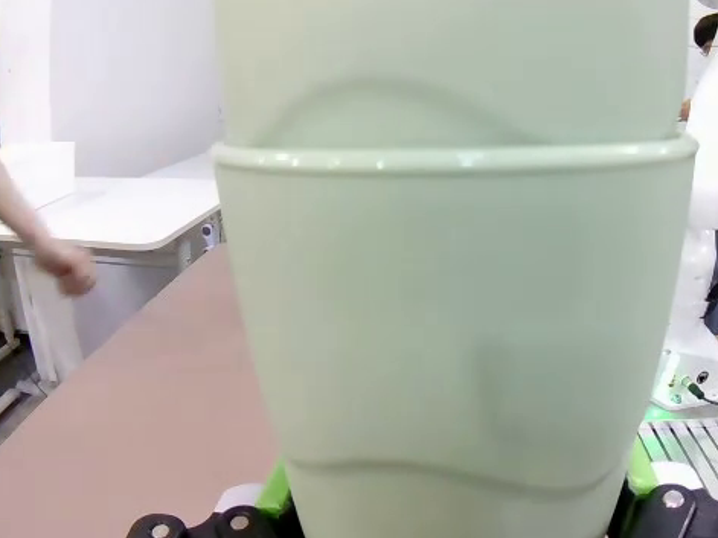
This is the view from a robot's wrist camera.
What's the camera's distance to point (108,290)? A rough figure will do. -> 2.20 m.
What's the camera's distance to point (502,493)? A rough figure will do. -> 0.07 m.
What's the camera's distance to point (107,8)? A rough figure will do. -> 1.91 m.
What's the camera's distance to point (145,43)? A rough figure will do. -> 2.26 m.
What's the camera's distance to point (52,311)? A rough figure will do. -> 2.01 m.
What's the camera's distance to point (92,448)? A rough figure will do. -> 0.45 m.
